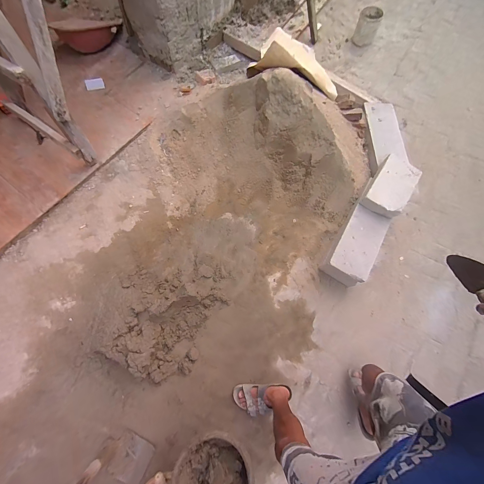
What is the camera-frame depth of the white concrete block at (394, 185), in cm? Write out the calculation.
Edge pixels: (405, 161), (375, 213)
Actual span parallel to the image plane ≈ 32.9 cm
Span in the image = √((405 − 375)² + (213 − 161)²) = 60 px
Focal length ≈ 240 px
Distance from the camera = focal length × actual span ÷ span in the image = 240 × 32.9 ÷ 60 = 131.6 cm
